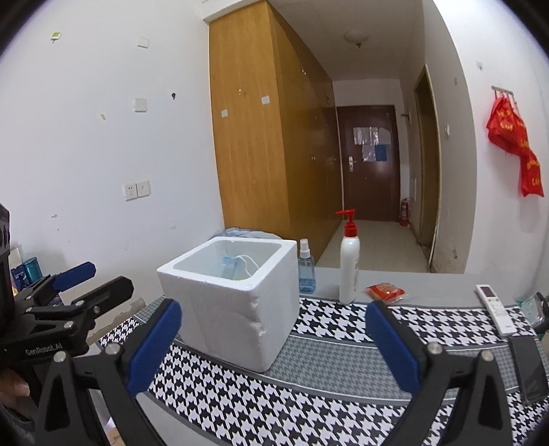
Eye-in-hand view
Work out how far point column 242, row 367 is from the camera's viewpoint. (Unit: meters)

Close to 0.294 m.

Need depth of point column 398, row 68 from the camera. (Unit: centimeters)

Roughly 239.1 cm from the viewpoint.

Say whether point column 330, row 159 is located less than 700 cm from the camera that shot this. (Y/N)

Y

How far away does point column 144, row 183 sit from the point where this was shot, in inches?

The depth is 44.5 in.

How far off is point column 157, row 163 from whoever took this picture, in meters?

Approximately 1.205 m.

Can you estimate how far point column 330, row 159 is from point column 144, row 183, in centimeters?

~237.8 cm

